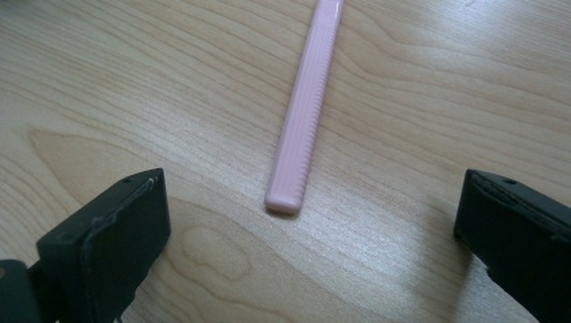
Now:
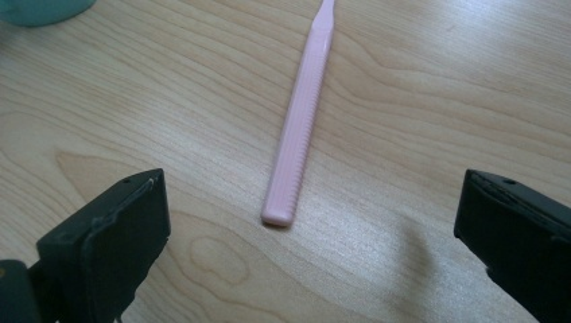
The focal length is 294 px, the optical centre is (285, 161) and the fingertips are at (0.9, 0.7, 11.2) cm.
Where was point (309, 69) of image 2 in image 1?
[316, 47]
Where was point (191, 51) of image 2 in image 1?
[186, 23]
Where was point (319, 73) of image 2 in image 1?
[328, 52]
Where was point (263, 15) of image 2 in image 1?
out of view
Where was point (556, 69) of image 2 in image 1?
out of view
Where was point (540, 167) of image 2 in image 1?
out of view
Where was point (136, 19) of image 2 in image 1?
out of view
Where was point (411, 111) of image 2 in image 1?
[430, 89]
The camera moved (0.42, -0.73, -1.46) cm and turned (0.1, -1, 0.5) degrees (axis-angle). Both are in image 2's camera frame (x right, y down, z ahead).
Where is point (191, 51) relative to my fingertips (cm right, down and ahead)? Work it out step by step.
Match in image 1: (186, 23)
Lens distortion: small
Corrected for the turn = (186, 23) rotated by (-0.1, 1, -0.5) degrees = (191, 25)
Shift in y = 25 - 51 = -26 px
Pixels from centre = 25 - 161 = -136 px
Depth = (focal length * move down - pixels from centre * move ahead) / shift = (294 * (-0.73) - (-136) * (-1.46)) / (-26) = (-214.62 - 198.56) / (-26) = -413.18 / (-26) = 15.9 cm
Right of the camera = (x - centre x) * depth / focal length = (191 - 285) * 15.9 / 294 = -5.1 cm
Down from the camera = (y - centre y) * depth / focal length = (51 - 161) * 15.9 / 294 = -5.9 cm
From the fingertips = (right, down, depth) - fingertips = (-5.1, -5.9, 15.9) - (0.9, 0.7, 11.2) = (-6.0, -6.6, 4.7) cm
Would the fingertips close on that exact spot? no
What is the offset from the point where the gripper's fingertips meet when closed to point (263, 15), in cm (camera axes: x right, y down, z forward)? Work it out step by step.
Match in image 1: out of view, so can't triangulate
Depth by eye ≈ 17.0 cm
Right of the camera = (x - centre x) * depth / focal length = (263 - 285) * 17.0 / 294 = -1.3 cm
Down from the camera = (y - centre y) * depth / focal length = (15 - 161) * 17.0 / 294 = -8.4 cm
From the fingertips = (right, down, depth) - fingertips = (-1.3, -8.4, 17.0) - (0.9, 0.7, 11.2) = (-2.2, -9.1, 5.8) cm
Would the fingertips close on that exact spot? no
